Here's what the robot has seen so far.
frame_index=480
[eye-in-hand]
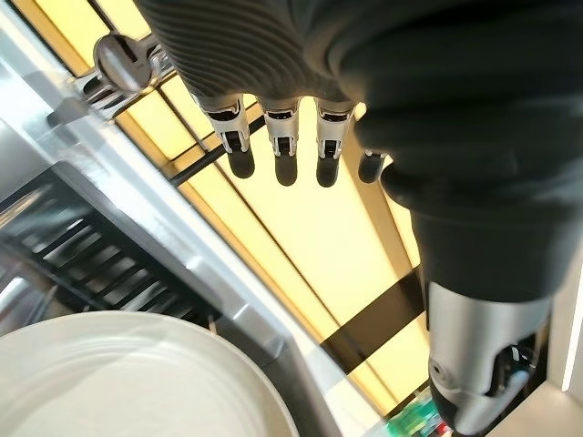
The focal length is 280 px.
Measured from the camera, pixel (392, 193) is 71 millimetres away.
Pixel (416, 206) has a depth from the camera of 66 millimetres.
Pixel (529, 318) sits 68 millimetres from the camera.
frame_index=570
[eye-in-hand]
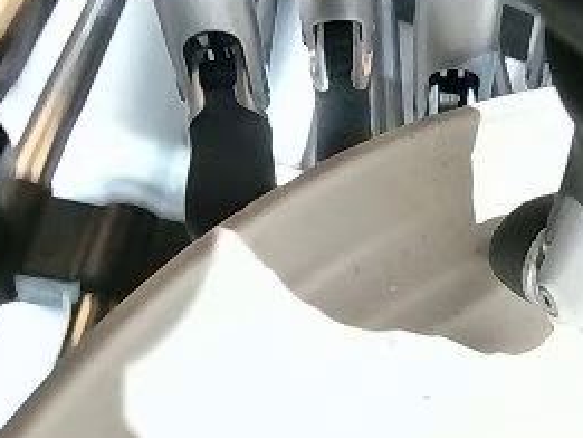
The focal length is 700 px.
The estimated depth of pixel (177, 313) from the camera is 95 millimetres.
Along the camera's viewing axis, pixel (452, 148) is 103 millimetres out.
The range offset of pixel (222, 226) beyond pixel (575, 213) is 21 millimetres.
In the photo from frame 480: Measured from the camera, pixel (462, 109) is 51 millimetres away.
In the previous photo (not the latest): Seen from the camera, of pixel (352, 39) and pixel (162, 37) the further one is pixel (162, 37).
